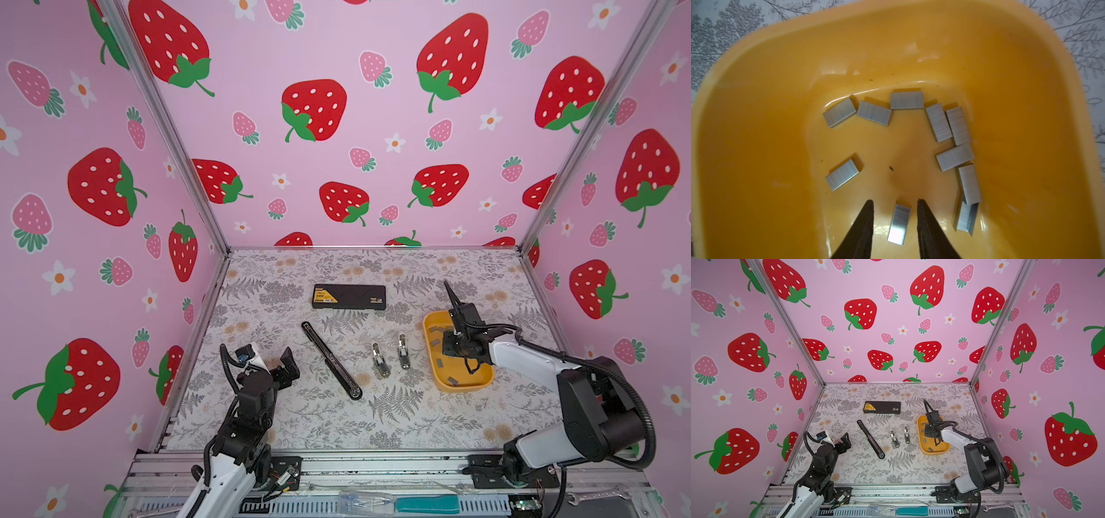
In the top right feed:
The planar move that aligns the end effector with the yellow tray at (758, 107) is eight centimetres left and six centimetres up.
